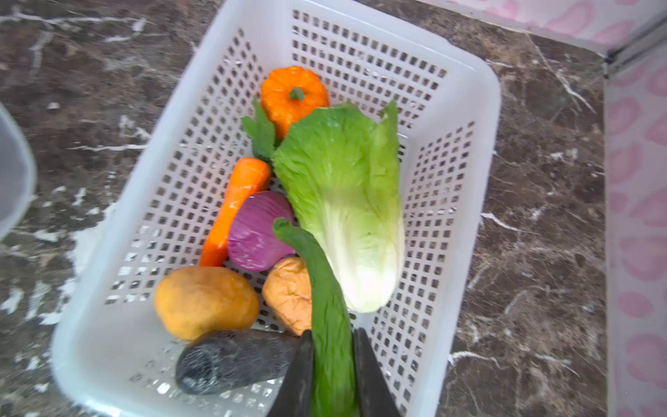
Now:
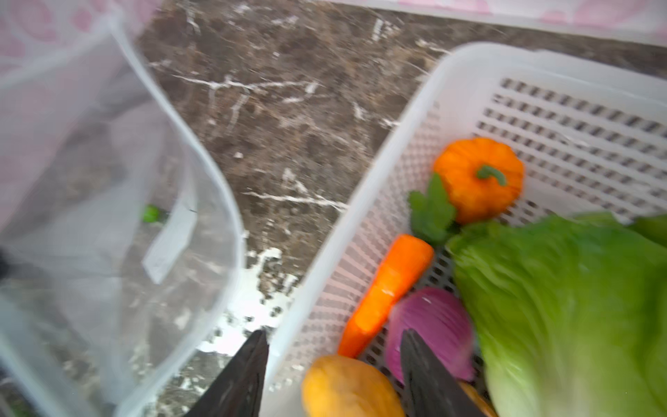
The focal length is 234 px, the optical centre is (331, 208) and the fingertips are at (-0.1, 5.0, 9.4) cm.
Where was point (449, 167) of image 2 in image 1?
[268, 92]
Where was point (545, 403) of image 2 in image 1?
[327, 242]
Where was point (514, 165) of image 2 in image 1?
[317, 87]
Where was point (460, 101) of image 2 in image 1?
[266, 31]
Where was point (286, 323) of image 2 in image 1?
[105, 242]
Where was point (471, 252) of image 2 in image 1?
[279, 152]
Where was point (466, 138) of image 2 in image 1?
[282, 67]
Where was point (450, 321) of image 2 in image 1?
[272, 210]
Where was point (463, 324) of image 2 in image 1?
[281, 208]
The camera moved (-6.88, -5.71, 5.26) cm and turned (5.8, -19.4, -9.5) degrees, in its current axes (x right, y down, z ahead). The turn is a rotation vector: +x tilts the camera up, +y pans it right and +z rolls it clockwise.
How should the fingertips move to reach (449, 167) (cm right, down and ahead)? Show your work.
Match in image 1: (268, 92)
Lens distortion: small
With the camera's turn undone = (268, 92) rotated by (-5.8, 19.4, 9.5) degrees = (366, 120)
Shift in x = 366 - 449 = -83 px
Pixels from centre = 366 - 331 = 35 px
Depth = (focal length * move right - pixels from centre * move ahead) / shift = (234 * (-6.88) - 35 * 5.26) / (-83) = (-1609.92 - 184.1) / (-83) = -1794.02 / (-83) = 21.6 cm
Right of the camera: about 10.9 cm
Down from the camera: about -3.6 cm
From the fingertips = (right, down, depth) - fingertips = (10.9, -3.6, 21.6) - (-0.1, 5.0, 9.4) = (11.0, -8.6, 12.2) cm
Between the fingers? no
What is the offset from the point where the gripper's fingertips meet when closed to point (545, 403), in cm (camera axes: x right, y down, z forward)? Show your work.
Match in image 1: (327, 242)
Lens distortion: small
With the camera's turn undone = (327, 242) rotated by (-5.8, 19.4, 9.5) degrees = (401, 275)
Shift in x = 401 - 545 = -144 px
Pixels from centre = 401 - 331 = 70 px
Depth = (focal length * move right - pixels from centre * move ahead) / shift = (234 * (-6.88) - 70 * 5.26) / (-144) = (-1609.92 - 368.2) / (-144) = -1978.12 / (-144) = 13.7 cm
Right of the camera: about 12.6 cm
Down from the camera: about 10.7 cm
From the fingertips = (right, down, depth) - fingertips = (12.6, 10.7, 13.7) - (-0.1, 5.0, 9.4) = (12.7, 5.7, 4.3) cm
Between the fingers? no
